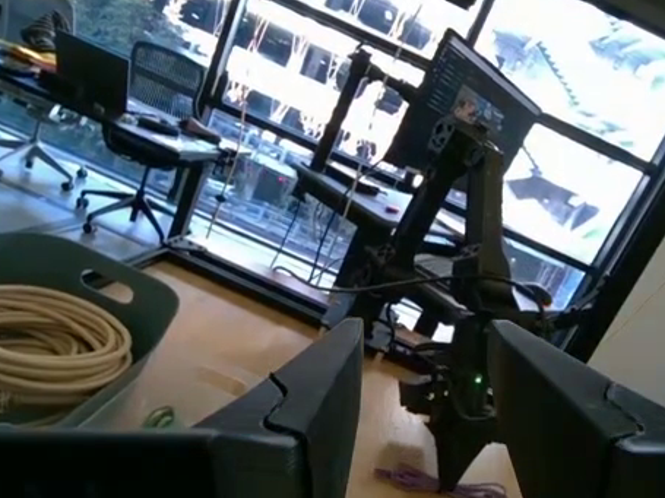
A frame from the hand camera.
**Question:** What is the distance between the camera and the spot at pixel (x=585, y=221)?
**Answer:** 334 cm

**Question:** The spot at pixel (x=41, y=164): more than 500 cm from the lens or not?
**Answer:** No

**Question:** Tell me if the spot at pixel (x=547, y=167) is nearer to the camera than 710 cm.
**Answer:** Yes

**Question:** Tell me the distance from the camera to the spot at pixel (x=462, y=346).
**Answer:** 57 cm

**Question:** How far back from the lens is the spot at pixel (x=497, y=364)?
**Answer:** 9 cm

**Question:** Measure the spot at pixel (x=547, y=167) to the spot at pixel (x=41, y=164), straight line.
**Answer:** 364 cm

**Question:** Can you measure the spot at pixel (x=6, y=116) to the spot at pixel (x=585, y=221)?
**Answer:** 420 cm

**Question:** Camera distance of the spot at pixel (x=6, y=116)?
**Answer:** 352 cm

